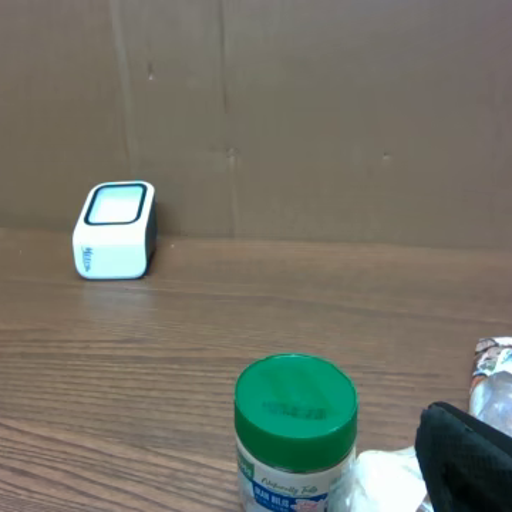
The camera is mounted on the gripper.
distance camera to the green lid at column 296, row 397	24.1 centimeters
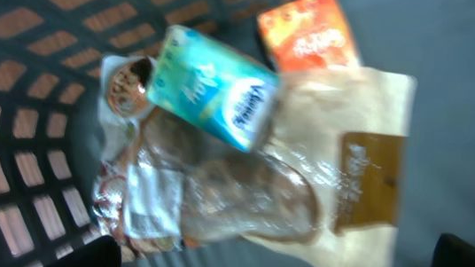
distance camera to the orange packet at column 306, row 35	19.0 centimeters
